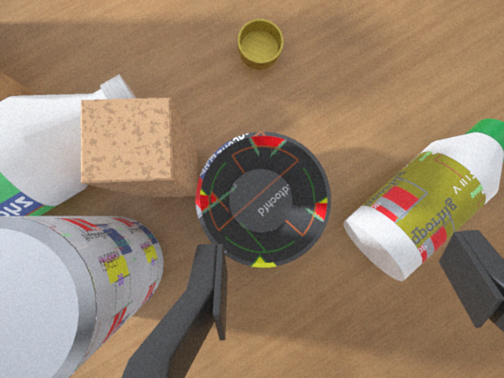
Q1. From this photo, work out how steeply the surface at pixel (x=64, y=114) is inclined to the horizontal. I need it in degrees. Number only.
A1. 28

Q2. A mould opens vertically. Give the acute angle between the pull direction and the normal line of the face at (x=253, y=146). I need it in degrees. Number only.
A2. 56

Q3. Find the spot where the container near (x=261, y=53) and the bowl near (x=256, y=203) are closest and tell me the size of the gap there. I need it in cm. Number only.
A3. 5.6

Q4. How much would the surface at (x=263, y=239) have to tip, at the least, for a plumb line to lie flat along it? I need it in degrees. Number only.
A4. 41

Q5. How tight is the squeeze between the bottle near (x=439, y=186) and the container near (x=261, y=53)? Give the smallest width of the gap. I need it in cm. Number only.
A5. 11.6

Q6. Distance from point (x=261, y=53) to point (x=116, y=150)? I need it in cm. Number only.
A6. 15.3

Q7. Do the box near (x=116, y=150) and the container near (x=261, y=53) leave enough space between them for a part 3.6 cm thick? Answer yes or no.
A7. Yes.

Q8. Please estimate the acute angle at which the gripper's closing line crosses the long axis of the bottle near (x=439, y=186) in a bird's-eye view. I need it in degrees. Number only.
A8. 38

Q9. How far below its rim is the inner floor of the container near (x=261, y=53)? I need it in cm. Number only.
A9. 1.1

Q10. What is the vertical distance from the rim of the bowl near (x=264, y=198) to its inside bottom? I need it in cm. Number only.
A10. 2.5

